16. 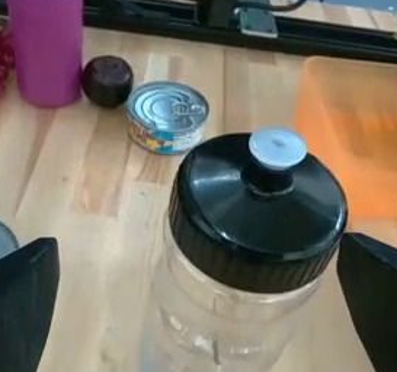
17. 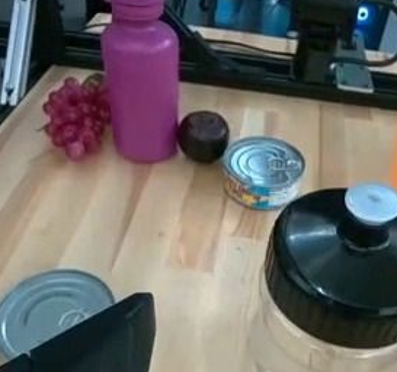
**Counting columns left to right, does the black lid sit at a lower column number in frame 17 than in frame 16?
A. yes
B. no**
B. no

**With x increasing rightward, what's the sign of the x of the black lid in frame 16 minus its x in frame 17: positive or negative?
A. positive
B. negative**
B. negative

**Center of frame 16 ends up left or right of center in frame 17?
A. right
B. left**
A. right

